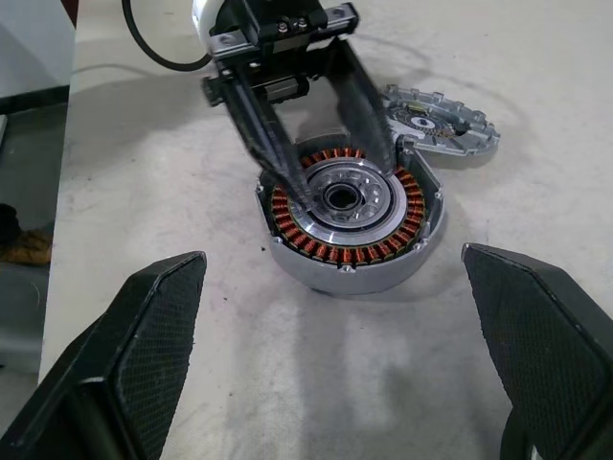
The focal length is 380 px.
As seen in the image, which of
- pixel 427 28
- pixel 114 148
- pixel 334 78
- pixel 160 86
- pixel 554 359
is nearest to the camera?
pixel 554 359

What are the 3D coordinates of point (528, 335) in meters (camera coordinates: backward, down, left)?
(-0.074, 0.021, -0.044)

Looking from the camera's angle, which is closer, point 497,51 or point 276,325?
point 276,325

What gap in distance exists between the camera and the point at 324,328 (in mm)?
176

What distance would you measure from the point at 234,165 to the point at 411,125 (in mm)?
114

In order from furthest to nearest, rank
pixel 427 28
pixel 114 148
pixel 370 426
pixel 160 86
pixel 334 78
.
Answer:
1. pixel 427 28
2. pixel 160 86
3. pixel 114 148
4. pixel 334 78
5. pixel 370 426

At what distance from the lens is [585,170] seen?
0.225 m

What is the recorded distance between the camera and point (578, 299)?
68 millimetres

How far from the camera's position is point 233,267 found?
0.646ft

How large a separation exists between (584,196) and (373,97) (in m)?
0.137

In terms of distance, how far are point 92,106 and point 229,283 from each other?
0.197 metres

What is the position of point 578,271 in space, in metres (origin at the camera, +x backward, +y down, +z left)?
(-0.186, 0.020, -0.138)

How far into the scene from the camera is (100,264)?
0.199m

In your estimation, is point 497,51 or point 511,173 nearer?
point 511,173

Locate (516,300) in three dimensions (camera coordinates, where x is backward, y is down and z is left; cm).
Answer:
(-7.8, 1.4, -4.4)

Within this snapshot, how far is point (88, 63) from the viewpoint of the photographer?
319 millimetres

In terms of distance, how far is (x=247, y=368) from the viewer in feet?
0.545

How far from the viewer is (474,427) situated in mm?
149

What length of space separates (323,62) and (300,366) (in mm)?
159

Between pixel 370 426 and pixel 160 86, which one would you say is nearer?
pixel 370 426

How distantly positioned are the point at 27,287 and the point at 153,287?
13.60 inches

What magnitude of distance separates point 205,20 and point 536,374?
0.679 ft

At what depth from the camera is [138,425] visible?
6.2 cm
